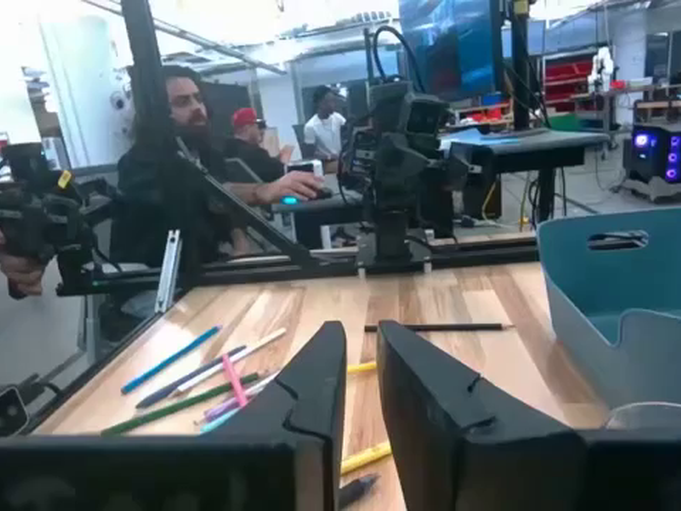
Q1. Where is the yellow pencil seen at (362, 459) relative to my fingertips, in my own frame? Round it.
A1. right by 0.03 meters, down by 0.21 meters, forward by 0.18 meters

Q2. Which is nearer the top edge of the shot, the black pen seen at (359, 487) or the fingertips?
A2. the fingertips

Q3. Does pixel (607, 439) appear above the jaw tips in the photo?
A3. no

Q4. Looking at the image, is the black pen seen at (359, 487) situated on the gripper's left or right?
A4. right

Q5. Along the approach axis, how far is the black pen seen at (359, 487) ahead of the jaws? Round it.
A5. 0.15 meters

